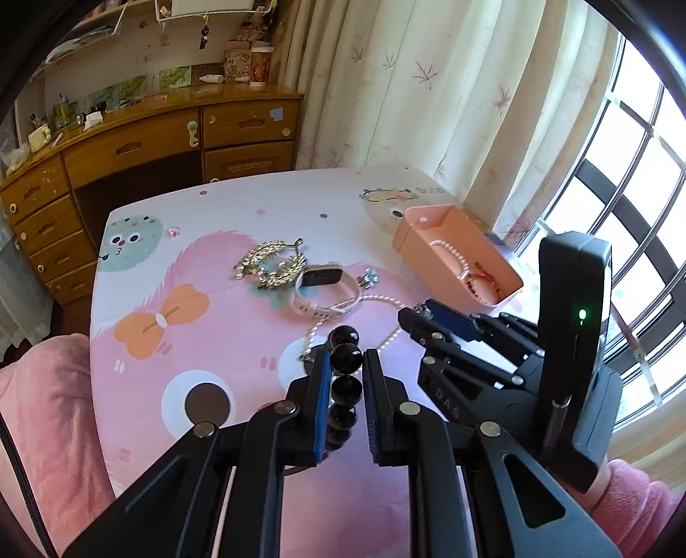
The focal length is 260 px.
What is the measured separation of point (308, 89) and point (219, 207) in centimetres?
64.5

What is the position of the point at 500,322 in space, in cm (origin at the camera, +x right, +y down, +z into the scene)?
(12.6, 2.4, 18.1)

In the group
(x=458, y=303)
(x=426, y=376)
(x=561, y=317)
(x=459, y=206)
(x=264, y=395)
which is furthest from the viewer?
(x=459, y=206)

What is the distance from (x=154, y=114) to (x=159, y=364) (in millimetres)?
751

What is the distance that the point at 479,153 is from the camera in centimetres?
42.2

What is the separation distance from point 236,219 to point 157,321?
176 mm

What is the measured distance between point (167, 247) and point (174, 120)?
599 mm

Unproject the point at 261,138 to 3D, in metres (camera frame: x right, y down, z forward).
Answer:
(-0.274, -0.521, 0.767)

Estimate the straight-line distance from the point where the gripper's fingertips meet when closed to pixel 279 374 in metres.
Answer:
0.109

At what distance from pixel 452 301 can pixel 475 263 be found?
0.129 m

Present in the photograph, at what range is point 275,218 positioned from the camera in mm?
345

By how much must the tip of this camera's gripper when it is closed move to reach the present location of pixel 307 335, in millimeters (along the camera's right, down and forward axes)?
(-33, 7, 116)

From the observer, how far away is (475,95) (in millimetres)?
360

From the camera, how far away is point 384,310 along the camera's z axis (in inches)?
11.23

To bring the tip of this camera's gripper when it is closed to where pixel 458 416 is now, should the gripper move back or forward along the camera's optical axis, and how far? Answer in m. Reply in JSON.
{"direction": "back", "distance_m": 0.021}

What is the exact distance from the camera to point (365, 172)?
0.497 m

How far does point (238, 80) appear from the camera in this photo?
794mm

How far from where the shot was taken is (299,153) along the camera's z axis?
0.837 metres

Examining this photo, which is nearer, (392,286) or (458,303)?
(458,303)

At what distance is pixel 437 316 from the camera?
0.206 meters

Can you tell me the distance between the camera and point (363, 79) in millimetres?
479

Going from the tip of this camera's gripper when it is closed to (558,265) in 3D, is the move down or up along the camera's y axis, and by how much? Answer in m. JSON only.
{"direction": "up", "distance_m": 0.044}

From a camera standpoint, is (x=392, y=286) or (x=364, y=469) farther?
(x=392, y=286)

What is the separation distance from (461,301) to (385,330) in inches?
3.76

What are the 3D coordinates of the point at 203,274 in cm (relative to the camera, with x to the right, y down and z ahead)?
(-15.3, -1.8, 26.4)

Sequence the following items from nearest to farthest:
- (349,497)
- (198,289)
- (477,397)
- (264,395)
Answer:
1. (477,397)
2. (349,497)
3. (264,395)
4. (198,289)

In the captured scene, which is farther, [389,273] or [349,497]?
[389,273]
